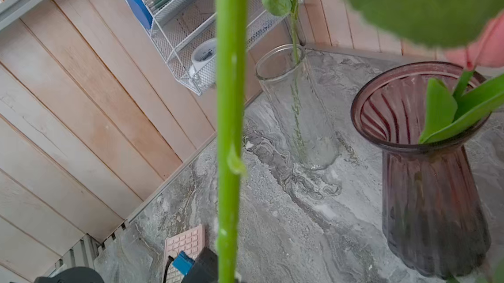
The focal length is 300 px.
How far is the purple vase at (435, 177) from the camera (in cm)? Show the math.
True span ≈ 22.6 cm
Edge pixels: (403, 65), (463, 274)
Apparent span = sqrt((463 - 403)^2 + (274 - 65)^2) = 217 px
Depth = focal length * true span / apparent span = 300 * 22.6 / 217 = 31.2 cm
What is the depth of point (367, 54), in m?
0.667
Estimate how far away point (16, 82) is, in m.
0.553
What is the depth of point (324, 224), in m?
0.450
